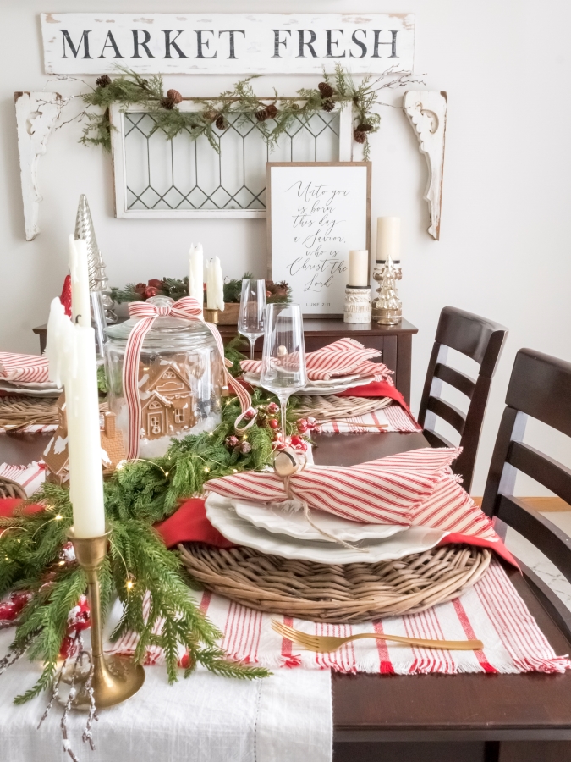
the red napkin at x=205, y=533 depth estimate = 1.190 m
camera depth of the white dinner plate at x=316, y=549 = 1.136 m
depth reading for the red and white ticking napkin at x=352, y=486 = 1.174 m
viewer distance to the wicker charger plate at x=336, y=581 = 1.108 m
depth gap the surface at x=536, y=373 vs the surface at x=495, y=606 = 0.488 m
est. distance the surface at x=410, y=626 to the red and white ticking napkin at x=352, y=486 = 0.184 m
